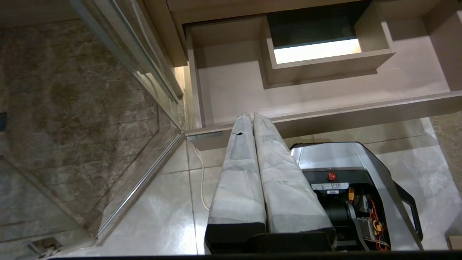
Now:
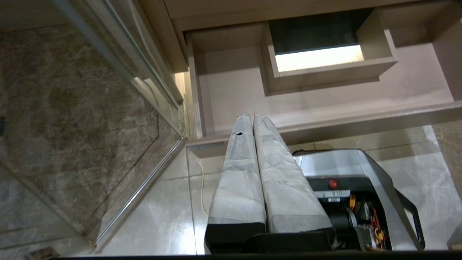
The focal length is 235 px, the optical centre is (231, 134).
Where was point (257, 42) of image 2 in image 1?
[256, 35]
